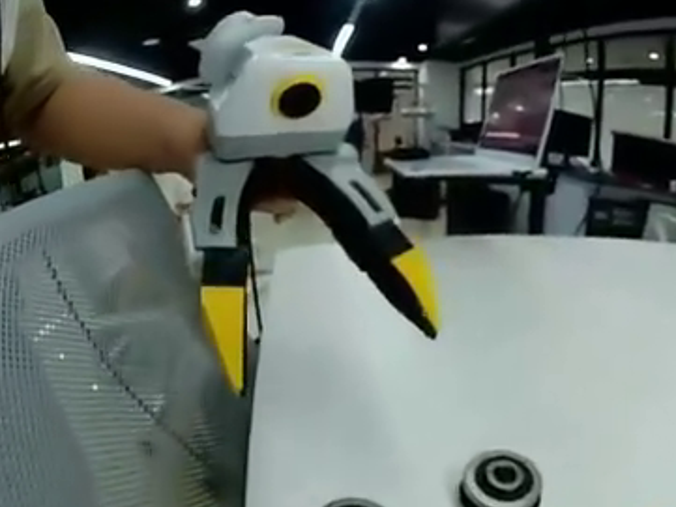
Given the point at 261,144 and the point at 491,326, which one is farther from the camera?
the point at 491,326

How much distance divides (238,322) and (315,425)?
0.093 metres

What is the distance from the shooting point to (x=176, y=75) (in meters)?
4.144

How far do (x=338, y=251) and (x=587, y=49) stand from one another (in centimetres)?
395.1

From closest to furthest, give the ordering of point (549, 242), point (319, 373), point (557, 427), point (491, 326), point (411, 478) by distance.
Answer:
1. point (411, 478)
2. point (557, 427)
3. point (319, 373)
4. point (491, 326)
5. point (549, 242)

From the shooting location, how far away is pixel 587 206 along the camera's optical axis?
1750 mm

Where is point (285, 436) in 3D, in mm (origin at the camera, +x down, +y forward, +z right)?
(112, 227, -36)

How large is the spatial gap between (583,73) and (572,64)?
192mm

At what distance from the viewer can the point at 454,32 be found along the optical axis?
81.0 cm

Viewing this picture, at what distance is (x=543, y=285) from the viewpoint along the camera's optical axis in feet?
1.410

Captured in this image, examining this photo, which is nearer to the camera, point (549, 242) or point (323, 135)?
point (323, 135)

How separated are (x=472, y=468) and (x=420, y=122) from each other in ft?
13.017

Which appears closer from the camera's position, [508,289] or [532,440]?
[532,440]

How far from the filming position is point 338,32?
159.28 inches

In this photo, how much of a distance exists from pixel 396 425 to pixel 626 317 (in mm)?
306

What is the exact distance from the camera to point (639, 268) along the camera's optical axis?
0.495 m

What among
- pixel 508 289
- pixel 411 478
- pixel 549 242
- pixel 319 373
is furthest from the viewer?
pixel 549 242

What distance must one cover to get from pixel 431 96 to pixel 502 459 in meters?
4.764

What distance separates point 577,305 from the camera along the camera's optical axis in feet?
1.236

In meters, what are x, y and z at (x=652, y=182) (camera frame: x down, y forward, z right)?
(-0.588, 1.935, 1.949)

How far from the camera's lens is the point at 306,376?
0.286 m

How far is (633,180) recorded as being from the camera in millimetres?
1945

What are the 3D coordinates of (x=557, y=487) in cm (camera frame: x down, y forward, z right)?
(12.6, 16.5, 11.9)
